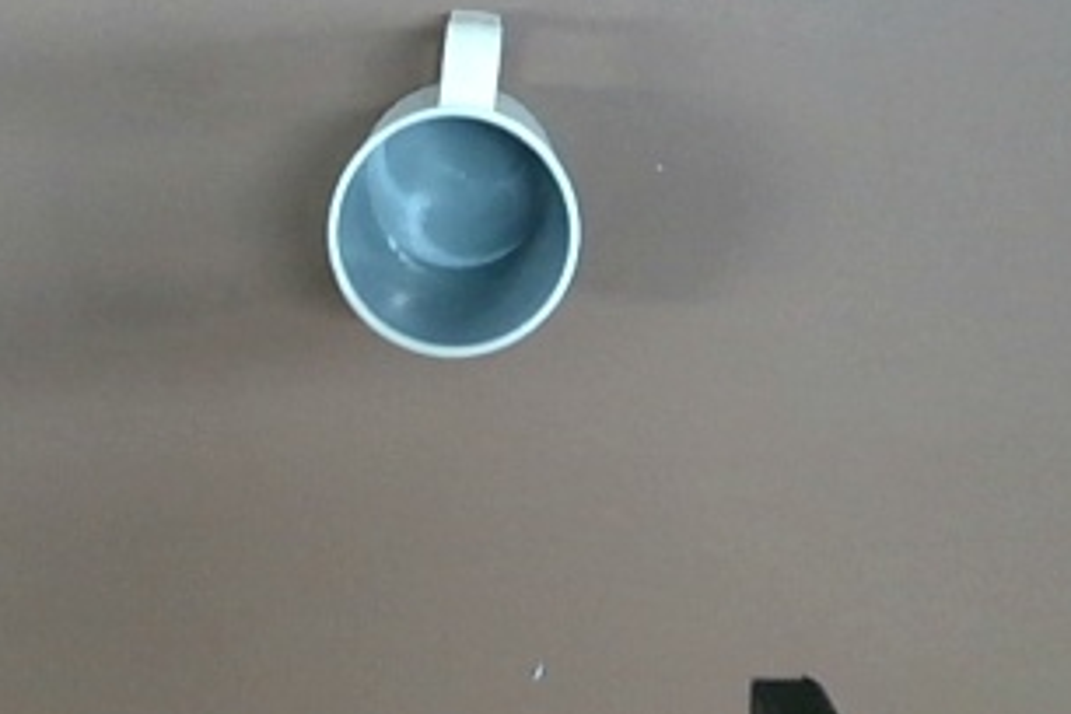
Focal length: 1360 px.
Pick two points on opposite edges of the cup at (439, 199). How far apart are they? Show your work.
Physical span: about 9.1 cm
Endpoints: (397, 103), (503, 343)
Span in the image = sqrt((503 - 397)^2 + (343 - 103)^2) = 262 px
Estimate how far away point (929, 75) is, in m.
0.522
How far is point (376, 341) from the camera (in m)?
0.554
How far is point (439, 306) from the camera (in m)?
0.503
